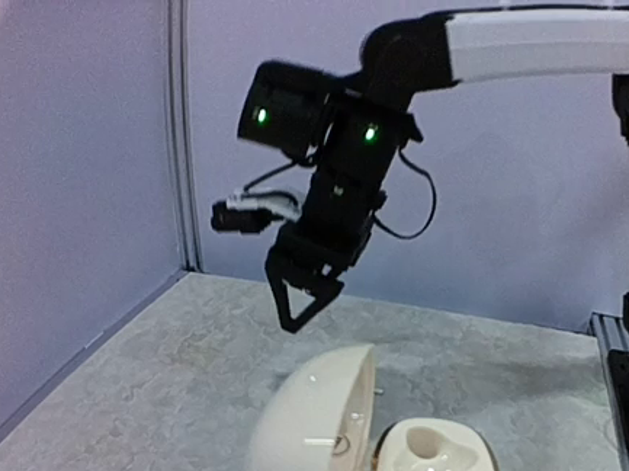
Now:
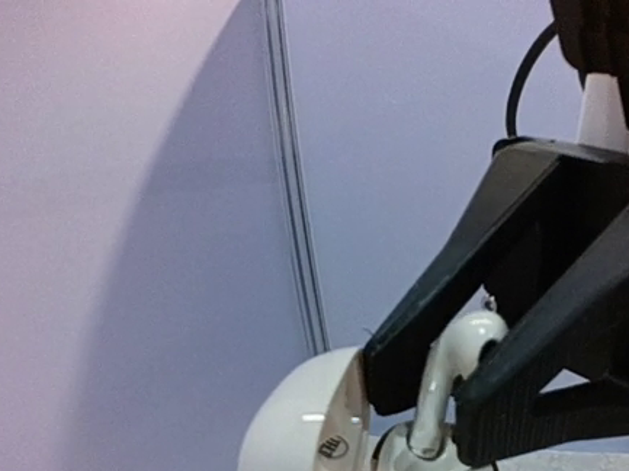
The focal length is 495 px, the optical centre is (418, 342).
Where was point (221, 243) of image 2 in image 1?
[90, 64]
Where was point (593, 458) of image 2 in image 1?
[455, 319]
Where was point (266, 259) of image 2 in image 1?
[136, 85]
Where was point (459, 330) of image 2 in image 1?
moved
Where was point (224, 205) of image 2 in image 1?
[98, 24]
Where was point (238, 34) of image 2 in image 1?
out of view
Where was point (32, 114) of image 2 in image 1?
out of view
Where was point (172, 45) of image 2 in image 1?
out of view
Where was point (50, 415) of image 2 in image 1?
out of view
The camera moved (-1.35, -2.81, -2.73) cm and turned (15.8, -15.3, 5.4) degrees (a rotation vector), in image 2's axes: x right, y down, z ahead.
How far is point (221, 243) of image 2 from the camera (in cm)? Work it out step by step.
In image 1: (90, 64)
Lens distortion: too large to triangulate
Depth ≈ 70.8 cm
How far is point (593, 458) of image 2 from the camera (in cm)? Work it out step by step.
In image 1: (455, 319)
Lens distortion: too large to triangulate
Depth ≈ 71.6 cm
